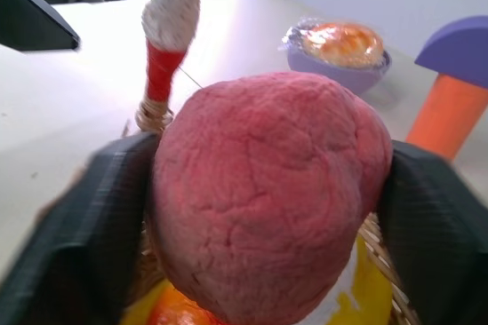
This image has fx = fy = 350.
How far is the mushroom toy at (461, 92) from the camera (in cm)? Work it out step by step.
Physical span ≈ 13.7 cm
Opposite edges: (454, 157), (470, 17)
Span in pixels = sqrt((470 - 454)^2 + (157 - 17)^2) = 141 px
Distance = focal length * physical span / span in pixels = 350 * 13.7 / 141 = 34.0 cm
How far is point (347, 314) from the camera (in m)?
0.164
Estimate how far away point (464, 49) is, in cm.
30.2
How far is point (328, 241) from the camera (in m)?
0.066
